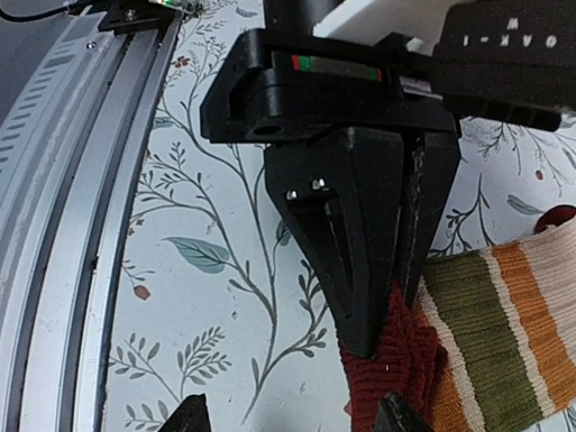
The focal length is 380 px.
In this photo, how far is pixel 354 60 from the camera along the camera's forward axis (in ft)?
0.350

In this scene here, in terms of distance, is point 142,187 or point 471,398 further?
point 142,187

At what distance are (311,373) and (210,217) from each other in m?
0.088

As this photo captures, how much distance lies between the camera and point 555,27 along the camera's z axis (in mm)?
49

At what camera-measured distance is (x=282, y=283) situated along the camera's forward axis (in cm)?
16.5

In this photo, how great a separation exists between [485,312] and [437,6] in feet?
0.397

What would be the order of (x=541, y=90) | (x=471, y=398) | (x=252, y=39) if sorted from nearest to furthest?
(x=541, y=90) < (x=252, y=39) < (x=471, y=398)

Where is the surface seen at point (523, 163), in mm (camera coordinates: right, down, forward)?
(148, -33, 208)

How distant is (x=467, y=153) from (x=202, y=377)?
189mm

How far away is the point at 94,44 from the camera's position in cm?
28.6

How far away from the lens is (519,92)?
58 mm

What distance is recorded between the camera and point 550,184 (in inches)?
7.84

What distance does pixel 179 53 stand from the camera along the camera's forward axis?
0.273 meters

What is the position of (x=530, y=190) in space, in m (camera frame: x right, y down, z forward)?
(0.144, -0.015, 0.196)

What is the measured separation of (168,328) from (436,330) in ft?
0.350

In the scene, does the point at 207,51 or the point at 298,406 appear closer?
the point at 298,406

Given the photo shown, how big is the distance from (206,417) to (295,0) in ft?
0.455

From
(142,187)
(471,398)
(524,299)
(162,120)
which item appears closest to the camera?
(471,398)

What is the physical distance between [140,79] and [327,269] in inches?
8.04

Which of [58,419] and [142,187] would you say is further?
[142,187]

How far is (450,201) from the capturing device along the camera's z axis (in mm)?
191

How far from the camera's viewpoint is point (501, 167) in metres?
0.205

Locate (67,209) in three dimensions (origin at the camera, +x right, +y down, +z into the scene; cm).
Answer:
(-12.1, -0.4, 18.7)
